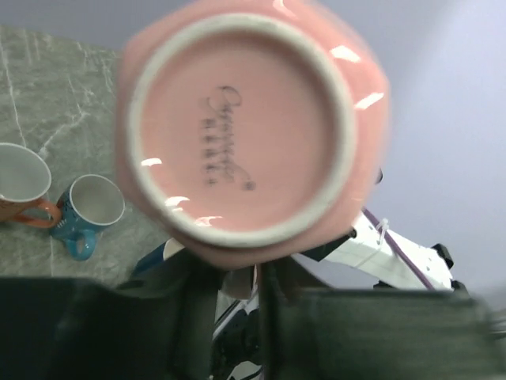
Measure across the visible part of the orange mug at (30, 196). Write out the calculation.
Actual size ≈ 10.5 cm
Endpoints: (30, 150), (30, 225)
Size in the image = 225 − 150 = 75 px
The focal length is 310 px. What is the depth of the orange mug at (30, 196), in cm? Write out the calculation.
Distance = focal length × actual size ÷ size in the image = 310 × 10.5 ÷ 75 = 43.4 cm
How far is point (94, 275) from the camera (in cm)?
49.4
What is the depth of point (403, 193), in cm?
70.3
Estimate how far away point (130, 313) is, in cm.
4.4
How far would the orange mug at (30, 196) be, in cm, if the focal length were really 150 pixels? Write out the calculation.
Distance = focal length × actual size ÷ size in the image = 150 × 10.5 ÷ 75 = 21.0 cm
